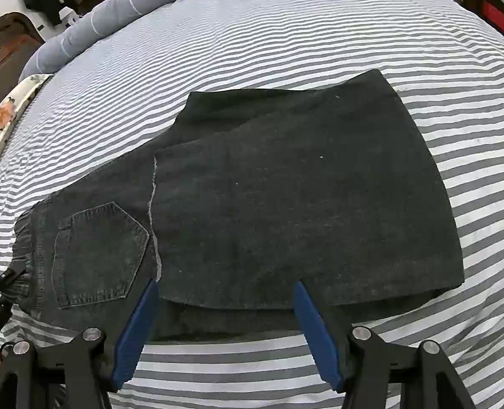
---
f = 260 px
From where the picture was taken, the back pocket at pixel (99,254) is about 23 centimetres away.
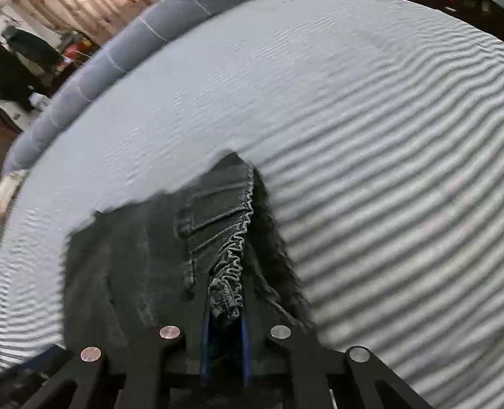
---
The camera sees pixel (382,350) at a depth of 13 centimetres.
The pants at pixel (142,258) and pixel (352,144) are 22 centimetres apart.
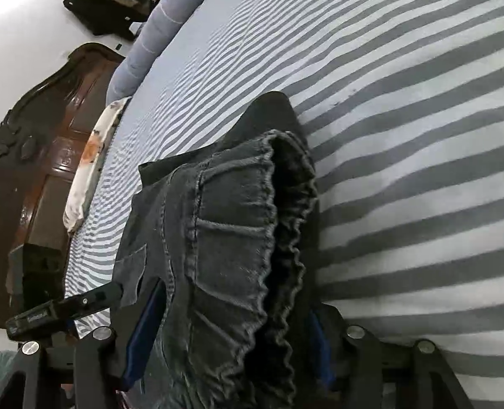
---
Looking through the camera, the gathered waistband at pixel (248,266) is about 9 centimetres away.
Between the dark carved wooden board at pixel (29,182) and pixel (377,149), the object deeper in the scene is the dark carved wooden board at pixel (29,182).
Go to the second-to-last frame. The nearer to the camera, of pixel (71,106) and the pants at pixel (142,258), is the pants at pixel (142,258).
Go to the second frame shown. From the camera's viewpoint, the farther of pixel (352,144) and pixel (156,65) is pixel (156,65).
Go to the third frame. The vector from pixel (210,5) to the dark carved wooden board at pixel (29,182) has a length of 137 centimetres.
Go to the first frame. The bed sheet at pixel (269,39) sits 35 centimetres from the camera.
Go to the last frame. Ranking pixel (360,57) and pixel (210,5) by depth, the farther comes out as pixel (210,5).
